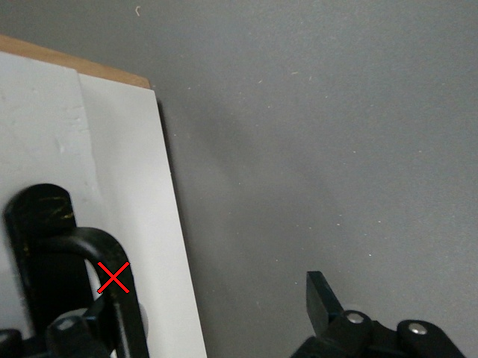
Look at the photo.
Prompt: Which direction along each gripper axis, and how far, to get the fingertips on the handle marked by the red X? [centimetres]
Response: 4.5 cm left, 2.5 cm up, 3.8 cm back

